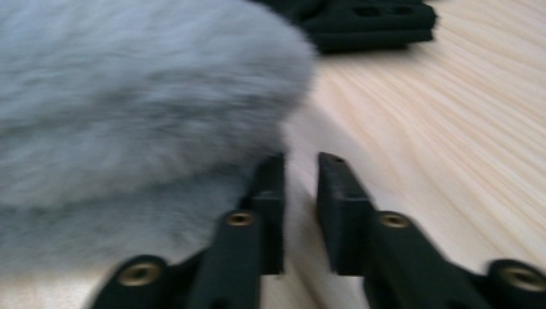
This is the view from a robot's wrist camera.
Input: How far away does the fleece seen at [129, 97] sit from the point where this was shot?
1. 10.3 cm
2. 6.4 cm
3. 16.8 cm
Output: 2
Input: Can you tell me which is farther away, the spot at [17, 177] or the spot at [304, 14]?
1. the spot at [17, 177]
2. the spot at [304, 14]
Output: 2
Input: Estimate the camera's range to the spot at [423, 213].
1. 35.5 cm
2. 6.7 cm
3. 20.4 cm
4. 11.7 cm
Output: 4
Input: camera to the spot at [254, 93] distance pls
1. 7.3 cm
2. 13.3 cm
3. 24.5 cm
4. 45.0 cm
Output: 1
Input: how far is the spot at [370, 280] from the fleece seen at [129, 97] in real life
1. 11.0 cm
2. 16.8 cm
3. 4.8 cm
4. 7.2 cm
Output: 4
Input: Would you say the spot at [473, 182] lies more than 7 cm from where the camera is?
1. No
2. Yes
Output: 2
